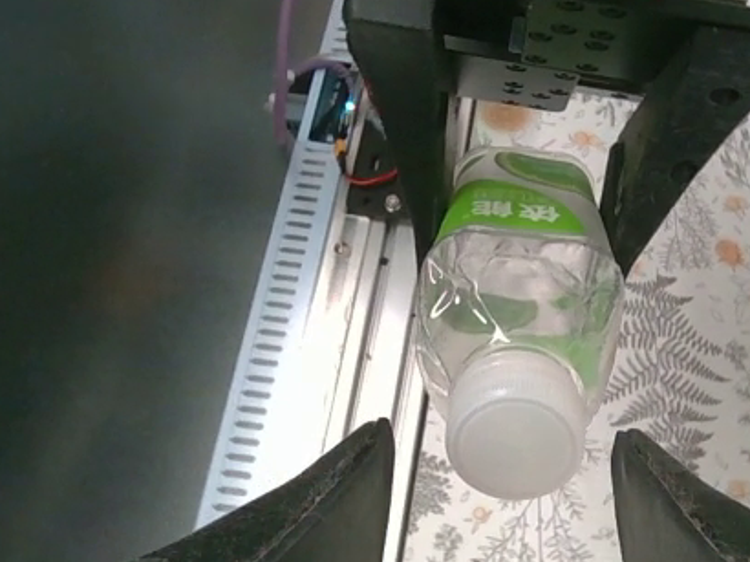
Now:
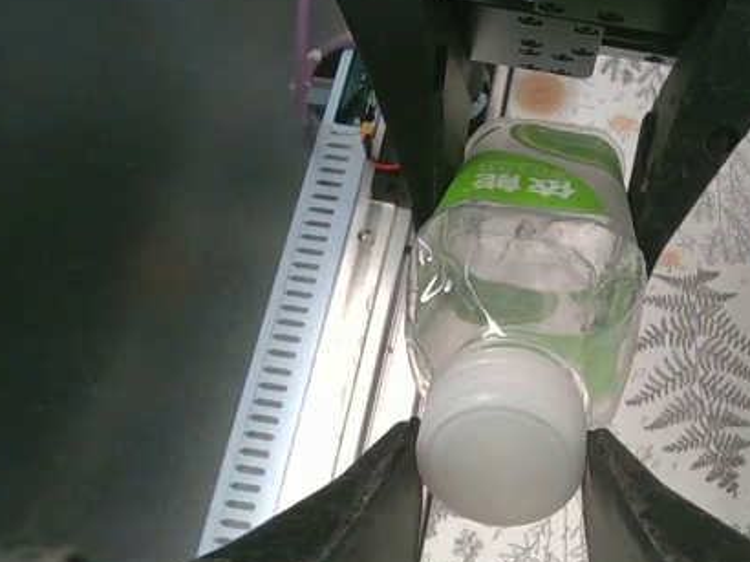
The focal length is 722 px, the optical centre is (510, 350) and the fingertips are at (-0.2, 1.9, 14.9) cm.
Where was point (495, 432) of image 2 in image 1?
[513, 421]
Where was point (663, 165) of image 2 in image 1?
[633, 192]
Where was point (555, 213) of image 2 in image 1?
[545, 235]
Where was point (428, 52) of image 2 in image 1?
[435, 101]
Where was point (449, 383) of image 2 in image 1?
[470, 381]
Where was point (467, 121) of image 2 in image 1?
[453, 150]
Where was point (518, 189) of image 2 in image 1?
[511, 214]
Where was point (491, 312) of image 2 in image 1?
[498, 321]
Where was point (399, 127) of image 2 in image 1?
[406, 163]
